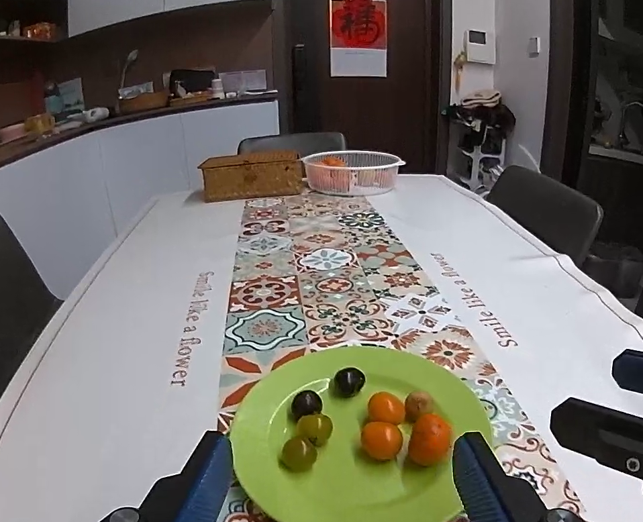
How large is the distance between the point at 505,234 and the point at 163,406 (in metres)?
0.702

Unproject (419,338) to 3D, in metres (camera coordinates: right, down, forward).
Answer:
(0.114, 0.089, 0.465)

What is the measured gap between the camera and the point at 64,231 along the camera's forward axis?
138.2 centimetres

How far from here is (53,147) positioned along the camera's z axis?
4.329ft

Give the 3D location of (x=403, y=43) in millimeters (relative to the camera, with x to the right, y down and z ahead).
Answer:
(465, -1343, 2229)

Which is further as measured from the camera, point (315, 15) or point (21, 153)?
point (315, 15)

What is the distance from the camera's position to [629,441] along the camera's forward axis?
0.090 m

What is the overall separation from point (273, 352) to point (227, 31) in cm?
203.0

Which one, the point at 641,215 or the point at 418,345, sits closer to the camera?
the point at 418,345

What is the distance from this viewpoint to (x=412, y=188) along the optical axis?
3.618 feet

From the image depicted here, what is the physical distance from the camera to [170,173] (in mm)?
1916

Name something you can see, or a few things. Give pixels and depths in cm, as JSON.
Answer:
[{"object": "green plate", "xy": [348, 508], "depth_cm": 25.7}, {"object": "wicker box", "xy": [249, 179], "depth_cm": 103.3}, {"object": "small brown fruit", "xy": [418, 405], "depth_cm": 32.9}]

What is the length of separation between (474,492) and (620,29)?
9.407ft

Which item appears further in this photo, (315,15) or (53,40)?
(315,15)

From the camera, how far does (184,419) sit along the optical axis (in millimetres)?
357

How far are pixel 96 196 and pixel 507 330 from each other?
1.810 meters

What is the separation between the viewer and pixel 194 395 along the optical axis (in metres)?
0.390

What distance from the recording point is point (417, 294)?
1.834ft
